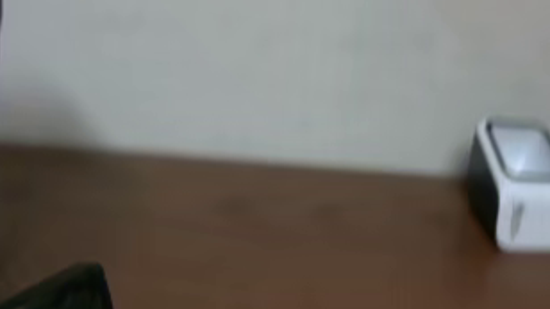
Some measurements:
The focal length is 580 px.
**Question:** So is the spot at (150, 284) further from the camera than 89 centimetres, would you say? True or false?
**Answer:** false

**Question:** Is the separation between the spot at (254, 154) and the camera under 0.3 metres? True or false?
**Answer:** false

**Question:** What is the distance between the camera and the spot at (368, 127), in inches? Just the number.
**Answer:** 24.9

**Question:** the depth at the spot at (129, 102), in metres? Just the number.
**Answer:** 0.639

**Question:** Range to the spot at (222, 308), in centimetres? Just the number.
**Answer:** 44.1

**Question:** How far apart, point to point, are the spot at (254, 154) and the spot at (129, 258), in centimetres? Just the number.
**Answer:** 20.3

